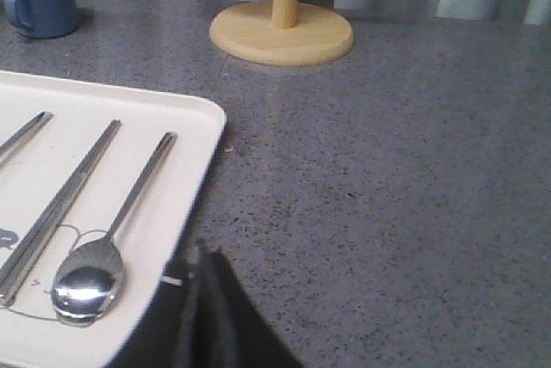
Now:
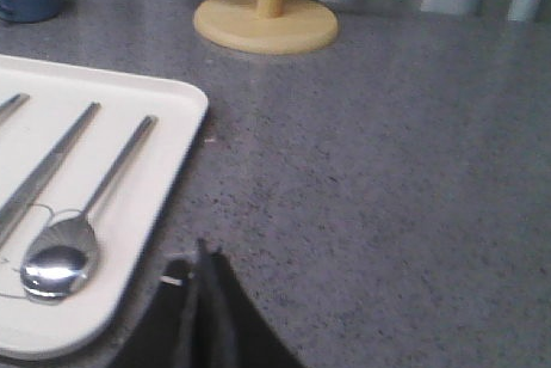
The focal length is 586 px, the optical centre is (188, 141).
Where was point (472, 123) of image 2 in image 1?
[489, 135]
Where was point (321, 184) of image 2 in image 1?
[340, 201]
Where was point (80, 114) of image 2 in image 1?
[102, 132]
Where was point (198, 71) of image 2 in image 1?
[215, 84]
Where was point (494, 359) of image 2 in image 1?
out of view
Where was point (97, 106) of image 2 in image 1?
[118, 124]
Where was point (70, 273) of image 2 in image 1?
[99, 294]
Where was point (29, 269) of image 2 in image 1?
[59, 291]
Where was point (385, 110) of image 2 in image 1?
[402, 122]
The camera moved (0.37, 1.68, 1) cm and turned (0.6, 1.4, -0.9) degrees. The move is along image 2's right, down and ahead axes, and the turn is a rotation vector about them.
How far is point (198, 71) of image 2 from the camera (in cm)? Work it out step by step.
Match in image 1: (215, 84)
Lens distortion: small
Corrected for the turn = (215, 84) rotated by (-0.6, -1.4, 0.9) degrees = (201, 91)
Parallax in y = 91 - 71 = 20 px
Pixels from centre = 91 - 141 = -50 px
Depth = (focal length * move down - pixels from centre * move ahead) / parallax = (586 * 1.68 - (-50) * 1) / 20 = (984.48 - (-50)) / 20 = 1034.48 / 20 = 51.7 cm
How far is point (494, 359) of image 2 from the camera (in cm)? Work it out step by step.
Match in image 1: out of view, so can't triangulate
Depth by eye: about 27.1 cm
